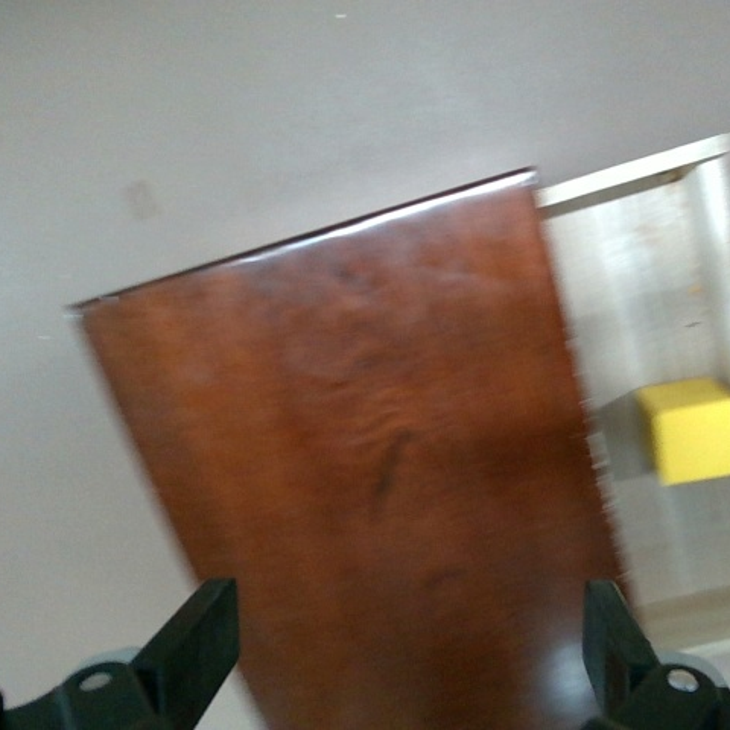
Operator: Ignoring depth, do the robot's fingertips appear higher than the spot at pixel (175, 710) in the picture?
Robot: Yes.
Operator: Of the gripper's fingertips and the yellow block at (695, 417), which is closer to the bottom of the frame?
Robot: The gripper's fingertips are nearer the bottom of the frame than the yellow block at (695, 417).
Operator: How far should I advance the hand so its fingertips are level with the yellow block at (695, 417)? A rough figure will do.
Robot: Approx. 19 cm.
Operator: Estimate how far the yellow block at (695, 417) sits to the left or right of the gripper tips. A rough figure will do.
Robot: That's 16 cm right.
